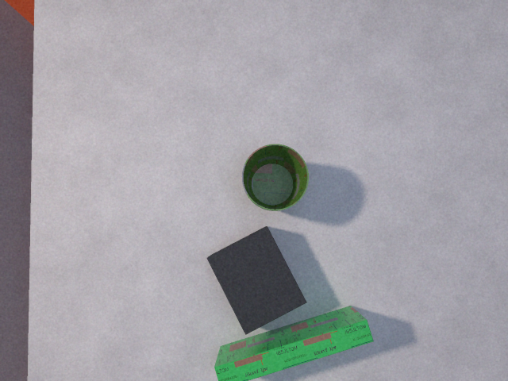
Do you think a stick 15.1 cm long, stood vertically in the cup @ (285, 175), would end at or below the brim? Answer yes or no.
No

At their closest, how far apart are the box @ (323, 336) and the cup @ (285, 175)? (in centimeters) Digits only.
15.2

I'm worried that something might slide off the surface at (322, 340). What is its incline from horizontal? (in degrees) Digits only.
0

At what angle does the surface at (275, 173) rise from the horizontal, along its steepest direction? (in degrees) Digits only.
0

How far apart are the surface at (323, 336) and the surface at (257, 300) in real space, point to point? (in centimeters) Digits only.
9.0

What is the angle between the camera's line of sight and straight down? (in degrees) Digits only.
4

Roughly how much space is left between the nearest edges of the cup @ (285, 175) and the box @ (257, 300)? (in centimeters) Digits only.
2.0

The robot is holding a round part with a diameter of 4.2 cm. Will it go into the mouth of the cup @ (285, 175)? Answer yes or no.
Yes

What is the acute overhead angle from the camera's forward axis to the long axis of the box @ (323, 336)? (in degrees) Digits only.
77

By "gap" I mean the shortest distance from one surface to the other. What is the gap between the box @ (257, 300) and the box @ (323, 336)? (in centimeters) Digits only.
1.8

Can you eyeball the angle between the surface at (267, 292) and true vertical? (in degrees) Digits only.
90

